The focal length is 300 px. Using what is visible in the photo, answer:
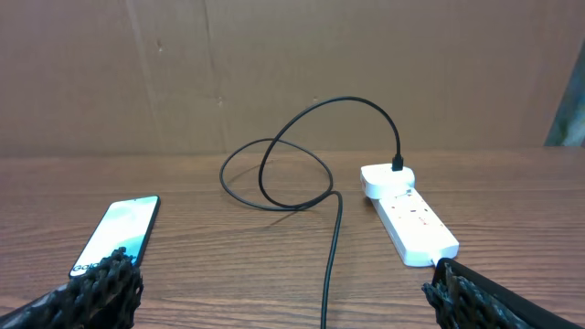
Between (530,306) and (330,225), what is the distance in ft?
1.135

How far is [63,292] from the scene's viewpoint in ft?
0.221

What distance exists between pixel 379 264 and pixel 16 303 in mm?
392

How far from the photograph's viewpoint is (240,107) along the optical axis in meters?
0.607

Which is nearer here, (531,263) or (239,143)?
(531,263)

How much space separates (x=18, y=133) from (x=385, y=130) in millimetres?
818

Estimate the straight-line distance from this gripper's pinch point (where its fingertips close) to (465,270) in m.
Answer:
0.051

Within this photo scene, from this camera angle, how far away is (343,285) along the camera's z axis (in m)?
0.313

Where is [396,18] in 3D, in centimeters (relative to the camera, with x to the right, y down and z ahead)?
(18.6, -25.3, 51.6)

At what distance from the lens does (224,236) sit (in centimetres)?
39.6

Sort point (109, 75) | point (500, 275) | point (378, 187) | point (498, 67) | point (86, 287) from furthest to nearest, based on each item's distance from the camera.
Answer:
point (109, 75), point (498, 67), point (378, 187), point (500, 275), point (86, 287)

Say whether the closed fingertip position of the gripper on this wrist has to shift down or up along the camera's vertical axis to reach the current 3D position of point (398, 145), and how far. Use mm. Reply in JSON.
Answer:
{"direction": "up", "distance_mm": 58}

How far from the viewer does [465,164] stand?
54.8 cm

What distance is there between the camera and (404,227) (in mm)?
356

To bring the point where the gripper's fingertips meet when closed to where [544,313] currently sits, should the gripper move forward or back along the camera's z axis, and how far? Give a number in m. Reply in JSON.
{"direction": "back", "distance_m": 0.034}

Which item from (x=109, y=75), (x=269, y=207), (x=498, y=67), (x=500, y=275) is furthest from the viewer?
(x=109, y=75)

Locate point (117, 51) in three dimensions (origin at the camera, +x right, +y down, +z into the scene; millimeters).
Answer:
(-336, -217, 573)

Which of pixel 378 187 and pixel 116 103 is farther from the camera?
pixel 116 103

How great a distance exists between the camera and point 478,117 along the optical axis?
0.584 metres

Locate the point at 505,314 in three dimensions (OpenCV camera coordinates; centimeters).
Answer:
(4.8, 3.3, 6.5)

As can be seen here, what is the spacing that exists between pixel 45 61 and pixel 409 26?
708mm

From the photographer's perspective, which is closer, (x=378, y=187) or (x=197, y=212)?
(x=378, y=187)

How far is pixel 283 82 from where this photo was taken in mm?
579

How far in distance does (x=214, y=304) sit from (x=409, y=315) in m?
0.190

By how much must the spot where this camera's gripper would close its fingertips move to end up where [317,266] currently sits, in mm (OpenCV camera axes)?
(32, 83, 244)

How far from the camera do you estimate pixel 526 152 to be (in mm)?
580

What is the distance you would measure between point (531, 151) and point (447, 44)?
278mm
